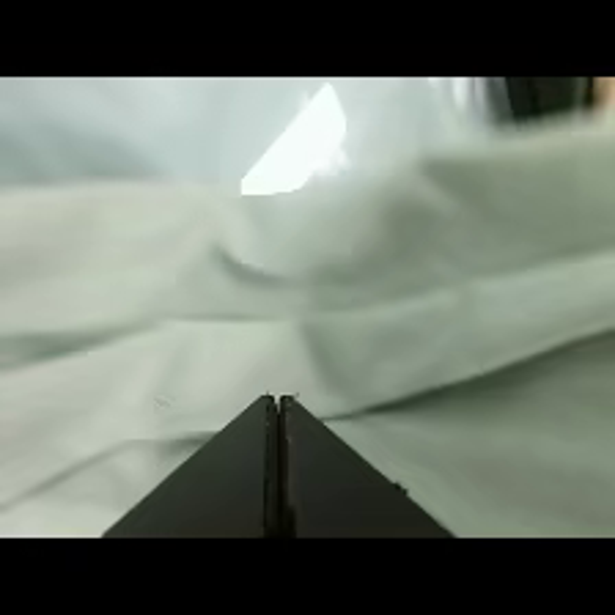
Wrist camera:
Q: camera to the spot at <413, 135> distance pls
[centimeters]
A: ~31.5 cm
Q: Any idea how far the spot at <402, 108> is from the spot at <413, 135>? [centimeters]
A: ~1.6 cm
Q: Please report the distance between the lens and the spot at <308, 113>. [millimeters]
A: ~274 mm
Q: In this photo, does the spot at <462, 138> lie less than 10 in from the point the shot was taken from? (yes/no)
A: no
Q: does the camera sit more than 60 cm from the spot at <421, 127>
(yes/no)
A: no
